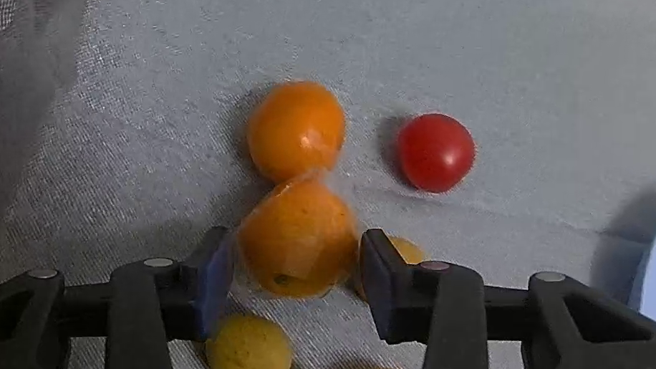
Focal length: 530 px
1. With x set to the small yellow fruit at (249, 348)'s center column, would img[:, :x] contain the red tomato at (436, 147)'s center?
no
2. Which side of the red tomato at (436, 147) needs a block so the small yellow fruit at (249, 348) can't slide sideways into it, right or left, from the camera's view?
left
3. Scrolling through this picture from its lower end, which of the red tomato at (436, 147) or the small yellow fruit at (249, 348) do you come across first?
the small yellow fruit
